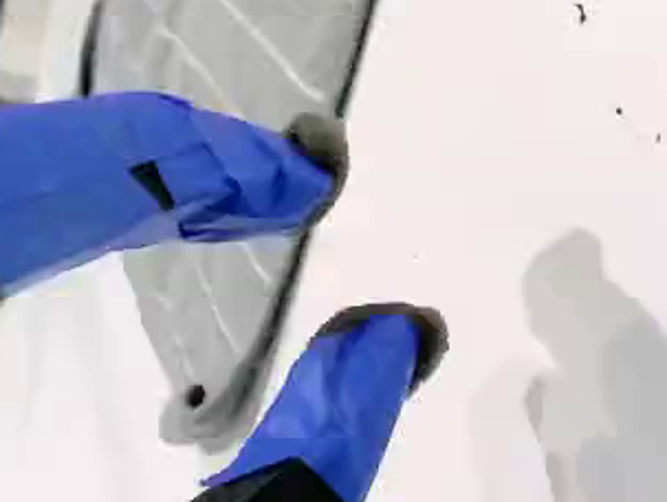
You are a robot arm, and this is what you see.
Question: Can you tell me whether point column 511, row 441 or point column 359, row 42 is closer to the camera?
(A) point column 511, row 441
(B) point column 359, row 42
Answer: A

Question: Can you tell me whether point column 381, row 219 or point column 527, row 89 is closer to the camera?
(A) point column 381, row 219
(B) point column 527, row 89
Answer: B

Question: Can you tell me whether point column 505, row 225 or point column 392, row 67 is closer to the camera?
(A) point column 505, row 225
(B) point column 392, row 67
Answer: A

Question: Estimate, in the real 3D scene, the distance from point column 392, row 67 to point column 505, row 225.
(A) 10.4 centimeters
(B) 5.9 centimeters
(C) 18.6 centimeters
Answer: B

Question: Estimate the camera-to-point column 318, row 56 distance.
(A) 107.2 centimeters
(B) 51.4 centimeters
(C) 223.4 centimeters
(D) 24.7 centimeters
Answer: D

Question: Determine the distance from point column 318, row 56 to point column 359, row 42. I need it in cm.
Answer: 2.2 centimeters.

